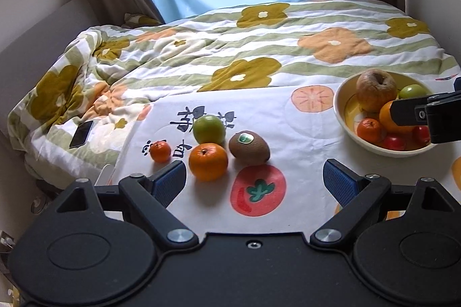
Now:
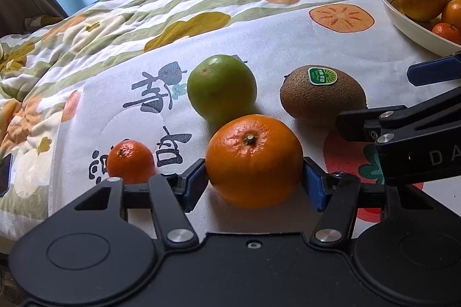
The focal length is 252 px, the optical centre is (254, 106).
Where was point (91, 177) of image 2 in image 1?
[143, 152]
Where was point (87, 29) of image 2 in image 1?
[175, 43]
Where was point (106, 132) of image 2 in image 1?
[157, 133]
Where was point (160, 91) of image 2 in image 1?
[189, 121]
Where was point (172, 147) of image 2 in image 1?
[182, 149]
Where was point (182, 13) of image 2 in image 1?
[249, 52]
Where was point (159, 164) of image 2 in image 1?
[173, 155]
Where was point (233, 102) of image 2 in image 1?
[208, 139]
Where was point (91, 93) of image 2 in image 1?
[157, 109]
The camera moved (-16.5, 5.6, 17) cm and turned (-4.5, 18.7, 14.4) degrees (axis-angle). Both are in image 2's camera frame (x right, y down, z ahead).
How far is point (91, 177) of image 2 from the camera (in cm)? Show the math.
Match in image 1: (143, 152)
Lens distortion: too large to triangulate
Depth ≈ 17.4 cm
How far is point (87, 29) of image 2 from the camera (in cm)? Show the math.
Match in image 1: (175, 43)
Lens distortion: too large to triangulate
Depth ≈ 76.4 cm
